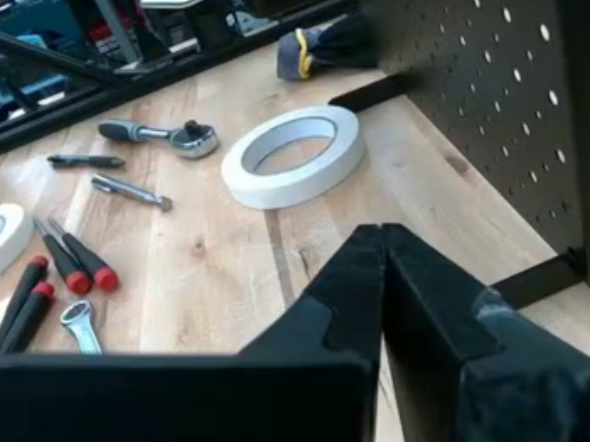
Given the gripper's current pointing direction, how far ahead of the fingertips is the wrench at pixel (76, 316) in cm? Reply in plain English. 19.4cm or so.
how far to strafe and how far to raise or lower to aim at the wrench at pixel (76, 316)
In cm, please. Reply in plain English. Move the gripper 17.4cm to the left and 17.0cm down.
